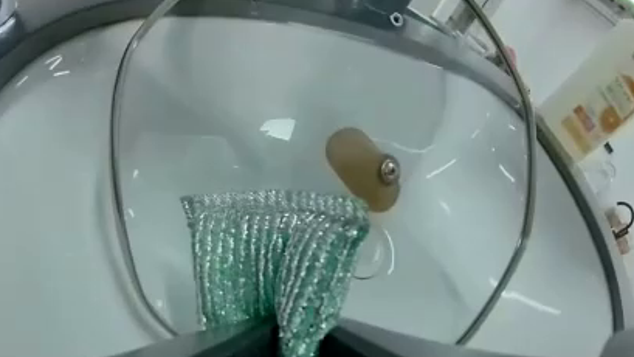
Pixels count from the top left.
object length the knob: 2.7 inches
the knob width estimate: 1.4 inches
